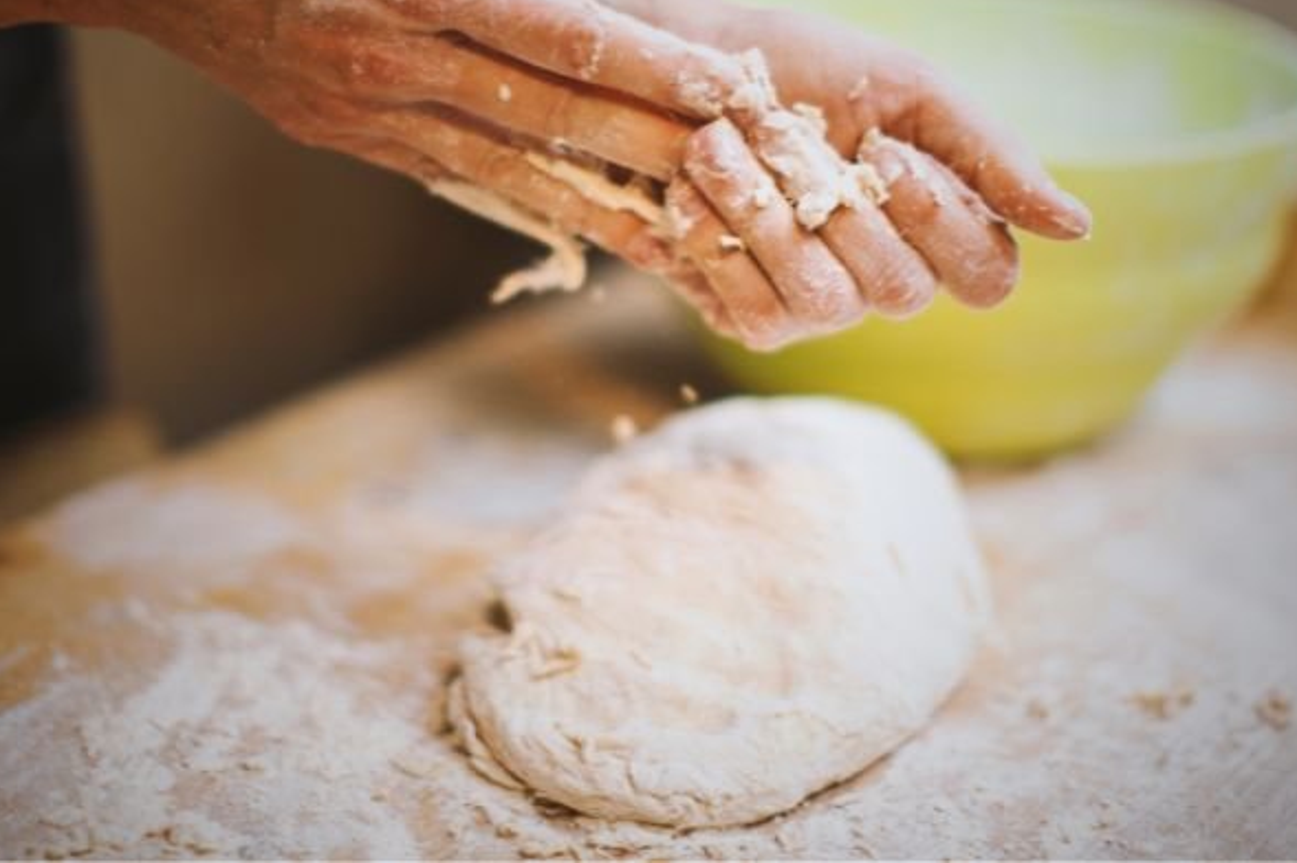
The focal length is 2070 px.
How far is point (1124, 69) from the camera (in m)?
0.904
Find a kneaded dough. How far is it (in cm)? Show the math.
Pixel: (727, 615)
Opposite edges: (467, 751), (956, 500)
Size in the image = sqrt((956 - 467)**2 + (751 - 500)**2) = 550 px
Physical size ~ 17.9 cm
Distance from the camera = focal length * physical size / size in the image = 2070 * 17.9 / 550 = 67.4 cm
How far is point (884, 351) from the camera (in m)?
0.798
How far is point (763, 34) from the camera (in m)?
0.674
